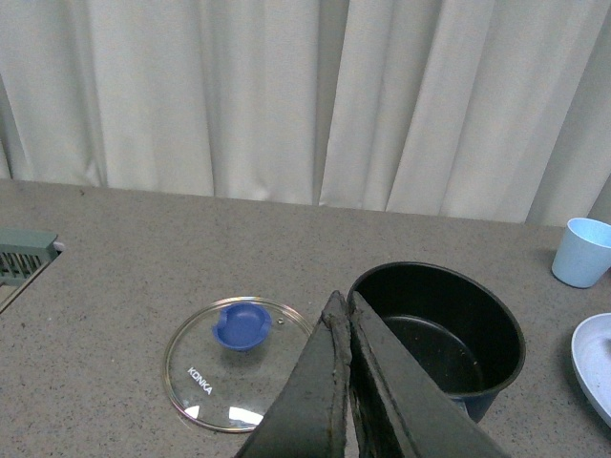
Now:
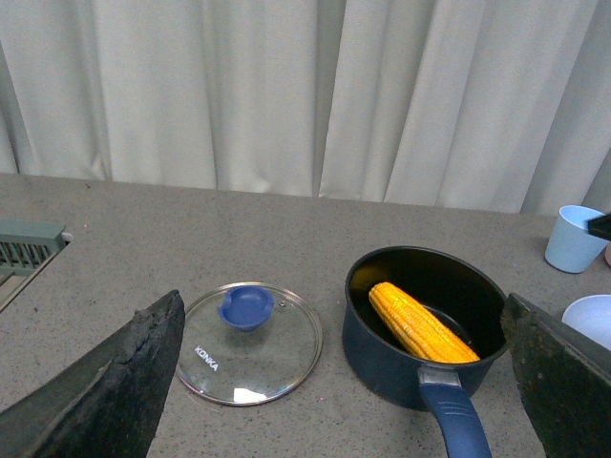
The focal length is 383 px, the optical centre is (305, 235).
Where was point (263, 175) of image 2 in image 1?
[261, 182]
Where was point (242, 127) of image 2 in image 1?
[240, 133]
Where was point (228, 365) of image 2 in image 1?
[223, 387]
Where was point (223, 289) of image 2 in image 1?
[219, 304]
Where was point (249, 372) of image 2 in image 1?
[245, 395]
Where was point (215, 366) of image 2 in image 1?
[209, 389]
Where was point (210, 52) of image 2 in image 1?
[208, 57]
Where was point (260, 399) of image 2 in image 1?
[256, 424]
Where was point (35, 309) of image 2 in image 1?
[23, 325]
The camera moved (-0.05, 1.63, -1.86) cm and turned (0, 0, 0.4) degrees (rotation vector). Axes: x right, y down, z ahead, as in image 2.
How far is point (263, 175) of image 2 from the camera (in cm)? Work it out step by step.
In image 1: (261, 182)
Lens distortion: small
With the camera's turn undone = (261, 182) rotated by (0, 0, -0.4) degrees = (261, 182)
Disparity in y = 182 - 175 = 7 px, too small to triangulate
Depth by eye ≈ 71.5 cm
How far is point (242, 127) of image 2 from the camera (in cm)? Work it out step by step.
In image 1: (240, 133)
Lens distortion: small
With the camera's turn undone = (240, 133) rotated by (0, 0, -0.4) degrees = (239, 133)
Disparity in y = 133 - 127 = 6 px, too small to triangulate
Depth by eye ≈ 66.9 cm
